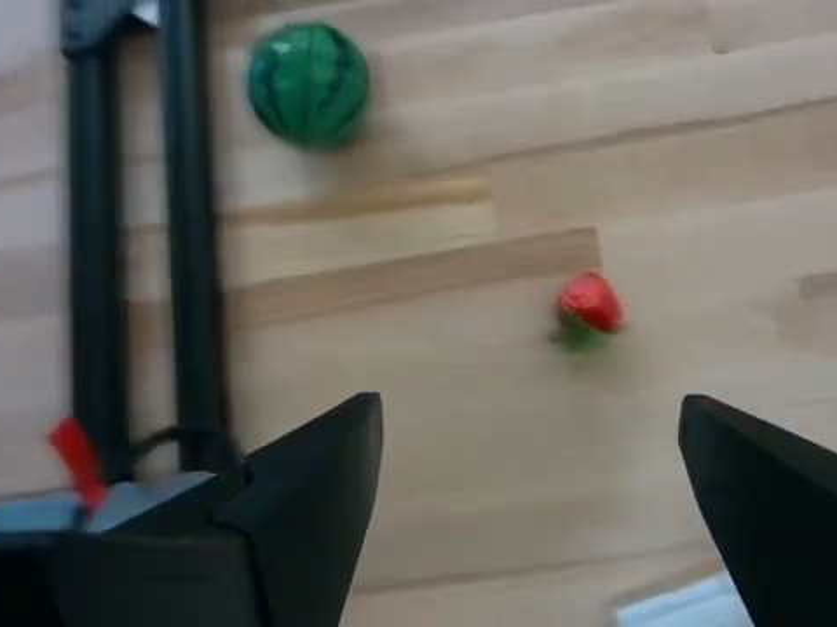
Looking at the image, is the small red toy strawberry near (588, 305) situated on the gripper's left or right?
right
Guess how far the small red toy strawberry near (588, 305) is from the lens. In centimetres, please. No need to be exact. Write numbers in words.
twenty-seven centimetres
